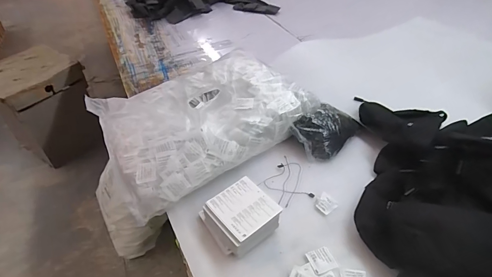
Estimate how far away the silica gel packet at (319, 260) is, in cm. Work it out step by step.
Endpoints: (315, 249), (327, 271)
Real size ≈ 4.2 cm
Apparent size = √((327 - 315)² + (271 - 249)²) = 25 px
Focal length ≈ 320 px
Depth = focal length · real size / apparent size = 320 · 4.2 / 25 = 53.8 cm
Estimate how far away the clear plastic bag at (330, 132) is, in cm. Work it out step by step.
Endpoints: (349, 115), (308, 159)
Real size ≈ 13.2 cm
Apparent size = √((349 - 308)² + (159 - 115)²) = 60 px
Depth = focal length · real size / apparent size = 320 · 13.2 / 60 = 70.4 cm
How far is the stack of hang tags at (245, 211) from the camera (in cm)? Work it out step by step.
Endpoints: (217, 244), (274, 201)
Real size ≈ 12.6 cm
Apparent size = √((274 - 217)² + (244 - 201)²) = 71 px
Depth = focal length · real size / apparent size = 320 · 12.6 / 71 = 56.8 cm
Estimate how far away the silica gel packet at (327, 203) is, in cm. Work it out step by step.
Endpoints: (317, 197), (332, 211)
Real size ≈ 3.8 cm
Apparent size = √((332 - 317)² + (211 - 197)²) = 21 px
Depth = focal length · real size / apparent size = 320 · 3.8 / 21 = 57.9 cm
